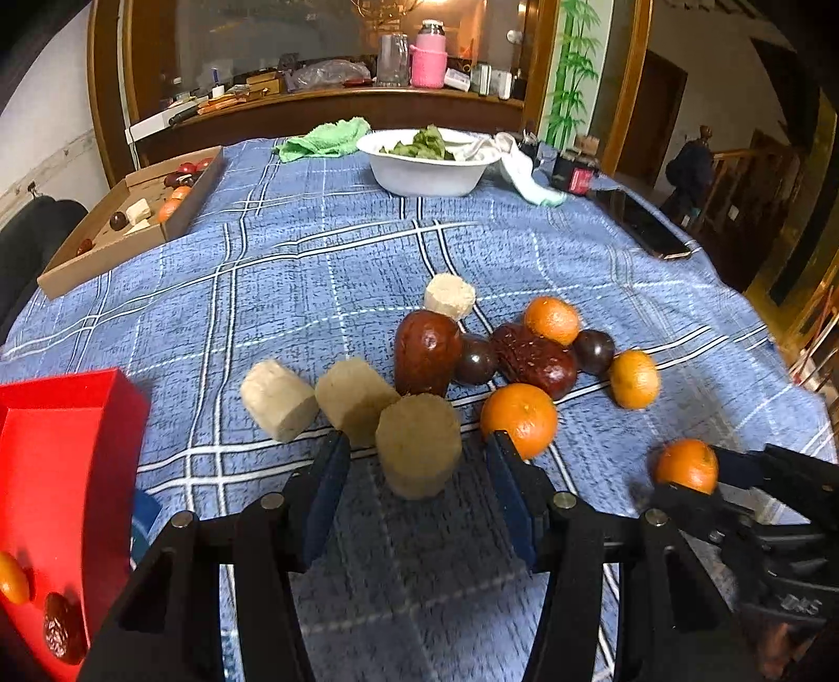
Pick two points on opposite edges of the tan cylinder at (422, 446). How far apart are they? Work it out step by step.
Actual size ≈ 3.0 cm
Endpoints: (376, 451), (462, 442)
Size in the image = √((462 − 376)² + (451 − 442)²) = 86 px
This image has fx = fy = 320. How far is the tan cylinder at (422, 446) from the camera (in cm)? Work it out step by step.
Distance from the camera = focal length × actual size / size in the image = 320 × 3.0 / 86 = 11.2 cm
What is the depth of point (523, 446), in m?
0.121
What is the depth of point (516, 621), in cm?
8.9
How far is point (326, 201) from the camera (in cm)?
29.2
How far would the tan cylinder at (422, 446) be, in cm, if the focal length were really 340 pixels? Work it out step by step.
Distance from the camera = focal length × actual size / size in the image = 340 × 3.0 / 86 = 11.9 cm
